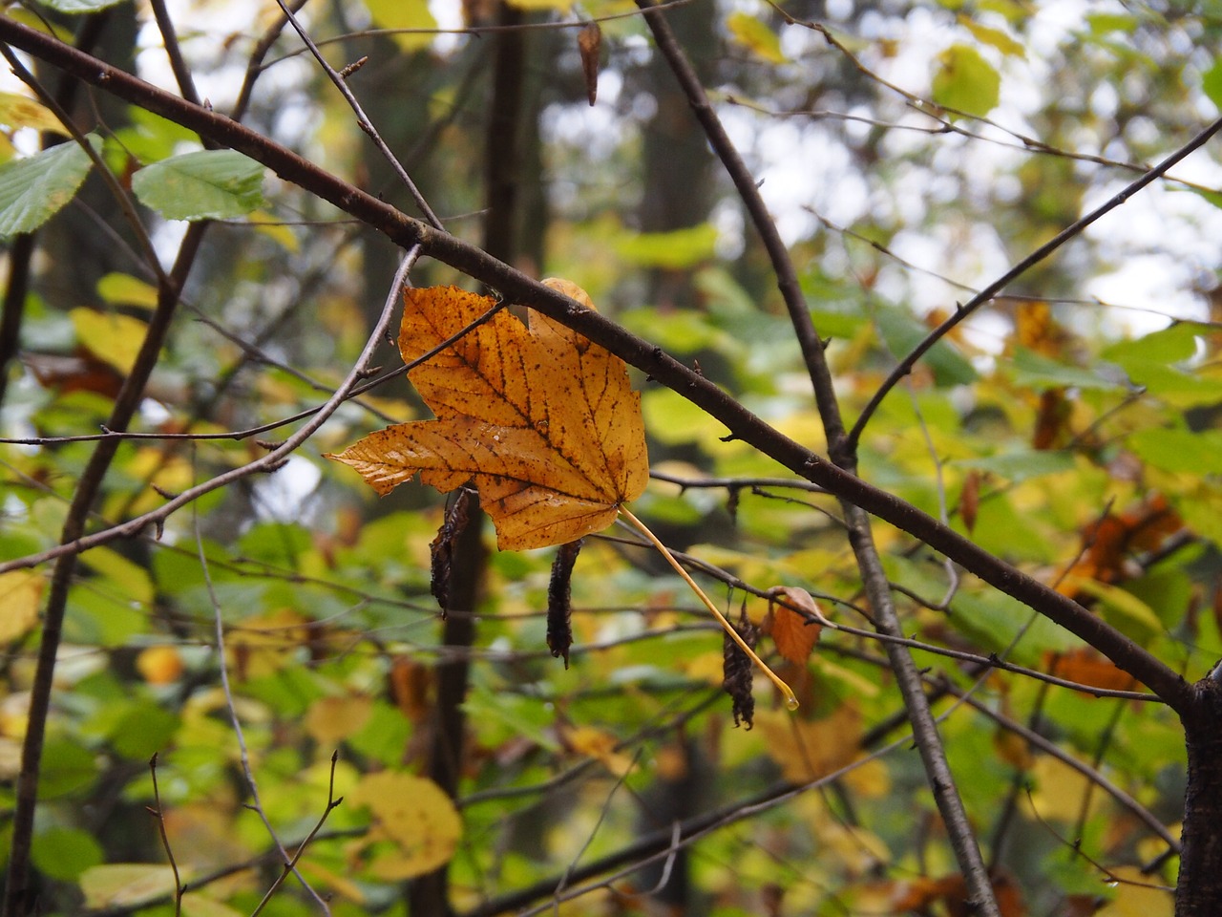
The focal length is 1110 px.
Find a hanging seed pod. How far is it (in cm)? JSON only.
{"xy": [561, 601], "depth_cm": 45.0}
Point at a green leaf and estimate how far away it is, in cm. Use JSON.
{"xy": [201, 186], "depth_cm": 46.8}
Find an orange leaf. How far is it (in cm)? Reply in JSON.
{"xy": [514, 419], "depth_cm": 41.7}
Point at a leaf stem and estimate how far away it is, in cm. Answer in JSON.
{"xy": [712, 609], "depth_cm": 39.9}
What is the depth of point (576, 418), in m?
0.419
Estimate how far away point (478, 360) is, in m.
0.411
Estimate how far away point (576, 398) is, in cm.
41.8
